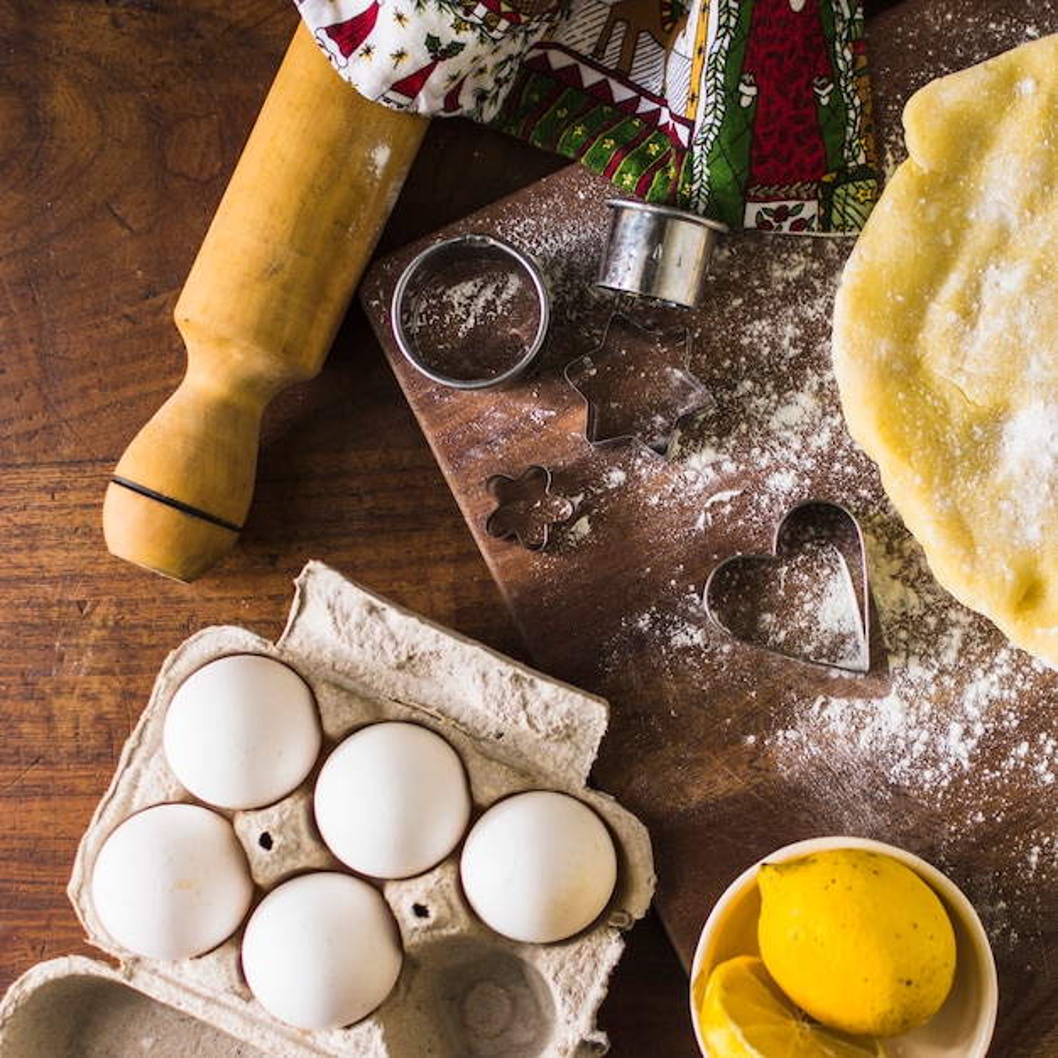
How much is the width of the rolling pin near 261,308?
4.6 centimetres
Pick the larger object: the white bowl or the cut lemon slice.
The white bowl
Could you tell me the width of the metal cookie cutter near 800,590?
4.7 centimetres
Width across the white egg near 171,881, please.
4.4 centimetres
